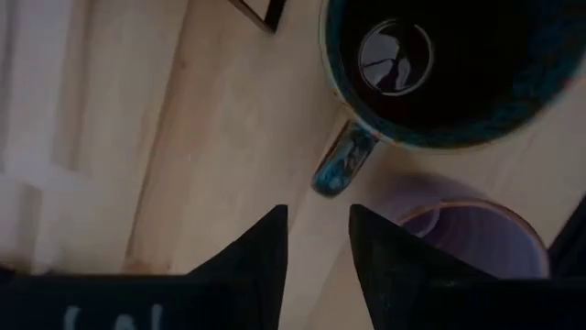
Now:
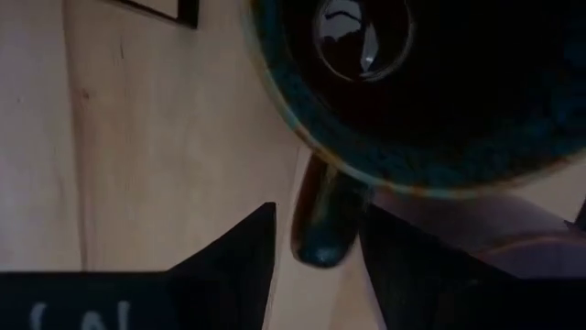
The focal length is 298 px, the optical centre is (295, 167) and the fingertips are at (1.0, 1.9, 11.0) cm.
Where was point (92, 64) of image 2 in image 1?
[195, 44]
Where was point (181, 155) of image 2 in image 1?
[240, 123]
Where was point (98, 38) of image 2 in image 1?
[205, 26]
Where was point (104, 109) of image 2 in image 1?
[193, 77]
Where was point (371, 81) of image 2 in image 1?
[396, 95]
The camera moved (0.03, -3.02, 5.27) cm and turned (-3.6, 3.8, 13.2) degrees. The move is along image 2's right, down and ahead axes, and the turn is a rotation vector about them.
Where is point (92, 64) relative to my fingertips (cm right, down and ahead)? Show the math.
Match in image 1: (195, 44)
Lens distortion: small
Without the rotation = (195, 44) rotated by (3.6, -3.8, -13.2) degrees = (140, 48)
Disparity in x = 140 − 92 = 48 px
Pixels from centre = 140 − 295 = -155 px
Depth = (focal length × move right − pixels from centre × move ahead) / disparity = (298 × 0.03 − (-155) × 5.27) / 48 = (8.94 − (-816.85)) / 48 = 825.79 / 48 = 17.2 cm
Right of the camera ≈ -11.9 cm
Down from the camera ≈ -6.0 cm
From the fingertips = (right, down, depth) − fingertips = (-11.9, -6.0, 17.2) − (1.0, 1.9, 11.0) = (-12.9, -7.9, 6.2) cm
Between the fingers? no
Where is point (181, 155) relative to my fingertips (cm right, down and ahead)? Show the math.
Match in image 1: (240, 123)
Lens distortion: small
Without the rotation = (240, 123) rotated by (3.6, -3.8, -13.2) degrees = (208, 119)
Disparity in y = 119 − 155 = -36 px
Pixels from centre = 119 − 167 = -48 px
Depth = (focal length × move down − pixels from centre × move ahead) / disparity = (298 × (-3.02) − (-48) × 5.27) / (-36) = (-899.96 − (-252.96)) / (-36) = -647 / (-36) = 18.0 cm
Right of the camera = (x − centre x) × depth / focal length = (181 − 295) × 18.0 / 298 = -6.9 cm
Down from the camera = (y − centre y) × depth / focal length = (155 − 167) × 18.0 / 298 = -0.7 cm
From the fingertips = (right, down, depth) − fingertips = (-6.9, -0.7, 18.0) − (1.0, 1.9, 11.0) = (-7.9, -2.6, 7.0) cm
Between the fingers? no
